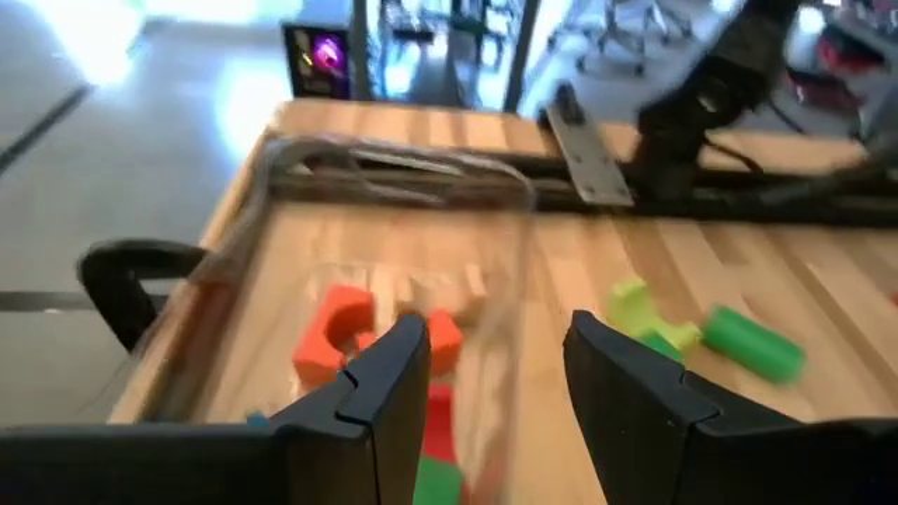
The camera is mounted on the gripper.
Query: Tell me how far the end effector's fingertips are from the red-orange arch @ x=337, y=316.
Result: 0.191 m
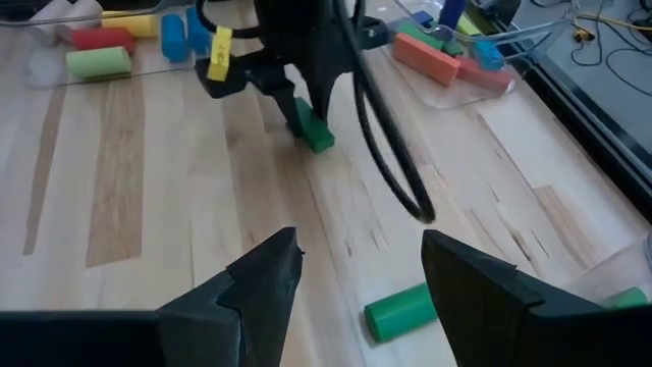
Query: Tell me how far the end effector's fingertips are from the green cylinder block @ x=400, y=312.
Result: 0.167 m
